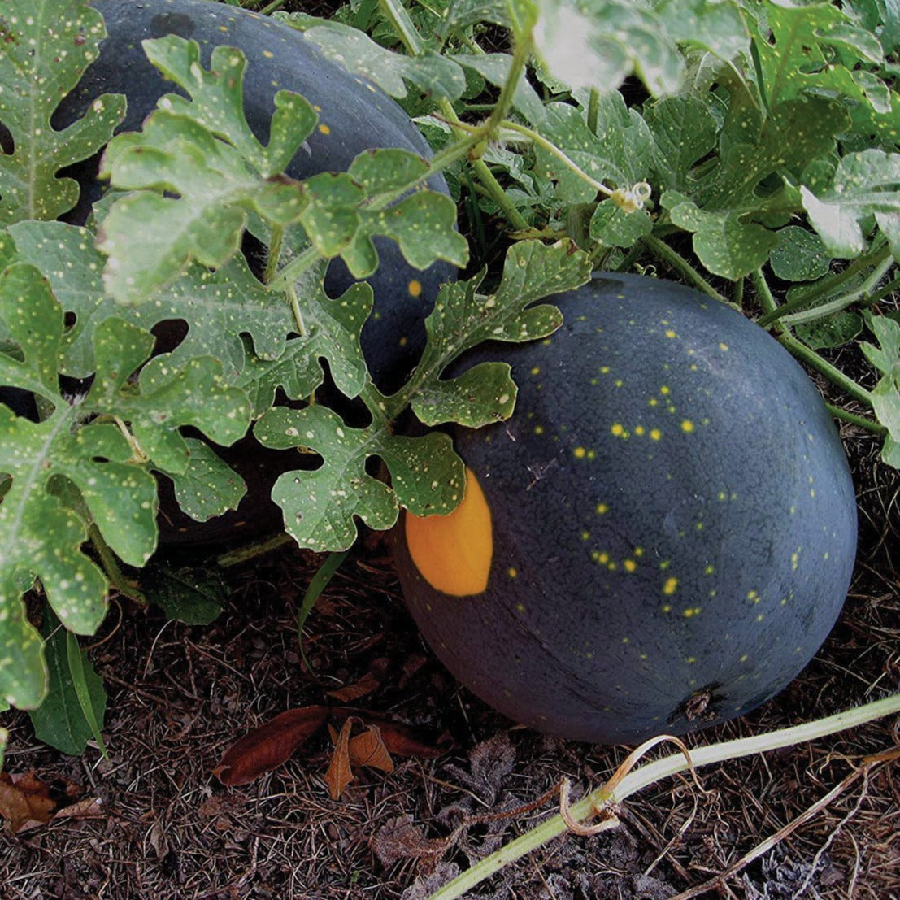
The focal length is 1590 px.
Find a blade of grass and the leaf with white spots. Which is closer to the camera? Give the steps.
Blade of grass: pixel (316, 594), depth ≈ 90.8 cm
Leaf with white spots: pixel (179, 300), depth ≈ 75.7 cm
Compare the depths: 75.7 < 90.8
Closer to the camera: leaf with white spots
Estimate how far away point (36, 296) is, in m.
0.72
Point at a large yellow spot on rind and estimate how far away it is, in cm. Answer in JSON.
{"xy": [454, 544], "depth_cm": 80.4}
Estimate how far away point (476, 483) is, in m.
0.80
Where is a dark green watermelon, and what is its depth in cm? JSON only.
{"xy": [641, 523], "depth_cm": 76.8}
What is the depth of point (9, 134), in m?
0.81
